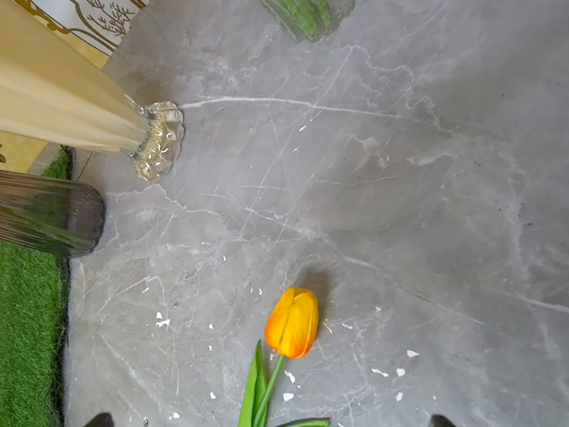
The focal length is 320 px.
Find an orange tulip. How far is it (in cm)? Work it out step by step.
Pixel: (290, 330)
Endpoints: (279, 353), (310, 291)
Size in the image = √((310 - 279)² + (353 - 291)²) = 69 px
Physical size ≈ 4.4 cm
Distance = focal length × physical size / size in the image = 320 × 4.4 / 69 = 20.4 cm
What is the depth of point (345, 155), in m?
0.246
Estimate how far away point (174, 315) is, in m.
0.331
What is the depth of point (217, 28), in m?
0.370
